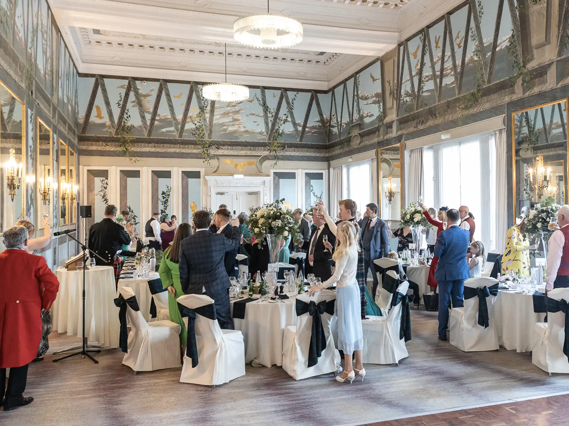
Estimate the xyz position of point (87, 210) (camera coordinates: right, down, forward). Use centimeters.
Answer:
(-239, -3, 561)

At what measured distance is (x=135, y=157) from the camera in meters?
14.4

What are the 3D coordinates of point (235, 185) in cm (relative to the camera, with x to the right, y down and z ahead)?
(-163, -90, 1529)

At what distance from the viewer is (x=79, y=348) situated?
5.75 m

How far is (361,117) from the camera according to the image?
13.6 metres

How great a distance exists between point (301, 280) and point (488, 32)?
619 cm

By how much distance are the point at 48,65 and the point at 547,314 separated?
9.20m

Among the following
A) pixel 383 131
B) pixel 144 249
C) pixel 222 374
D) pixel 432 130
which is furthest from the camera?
pixel 383 131

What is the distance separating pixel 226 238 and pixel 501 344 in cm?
377

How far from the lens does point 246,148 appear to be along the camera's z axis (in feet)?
50.6

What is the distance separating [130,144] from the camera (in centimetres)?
1439

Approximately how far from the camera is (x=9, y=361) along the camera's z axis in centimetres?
376

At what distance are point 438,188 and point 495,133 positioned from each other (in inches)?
86.1

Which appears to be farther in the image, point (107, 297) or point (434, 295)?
point (434, 295)

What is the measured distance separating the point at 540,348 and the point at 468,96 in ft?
18.4

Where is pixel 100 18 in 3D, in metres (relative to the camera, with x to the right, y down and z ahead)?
(-3.88, -4.12, 9.77)

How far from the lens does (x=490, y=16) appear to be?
8434mm

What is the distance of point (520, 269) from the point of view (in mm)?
6072

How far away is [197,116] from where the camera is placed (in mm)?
14967

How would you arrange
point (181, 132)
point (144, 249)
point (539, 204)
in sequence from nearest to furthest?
point (539, 204)
point (144, 249)
point (181, 132)

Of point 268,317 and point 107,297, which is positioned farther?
point 107,297

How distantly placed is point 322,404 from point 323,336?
768 mm

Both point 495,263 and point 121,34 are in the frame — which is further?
point 121,34
